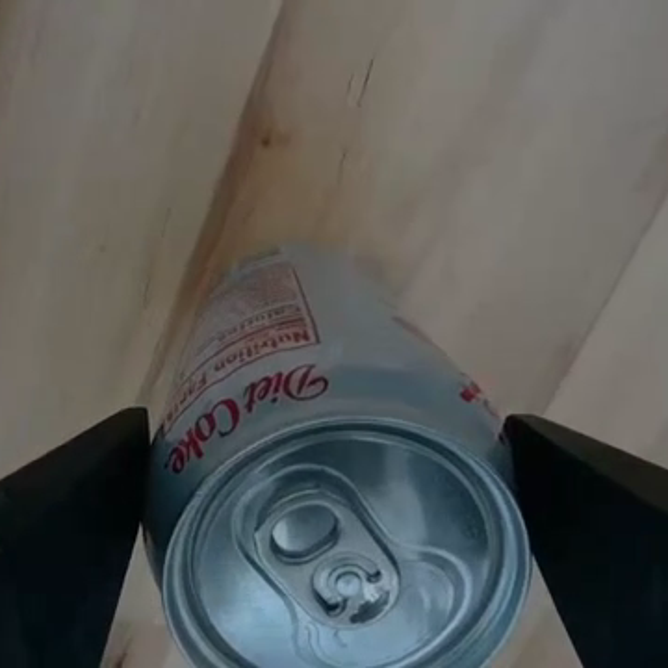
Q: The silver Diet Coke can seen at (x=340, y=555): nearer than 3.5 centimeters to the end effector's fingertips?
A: Yes
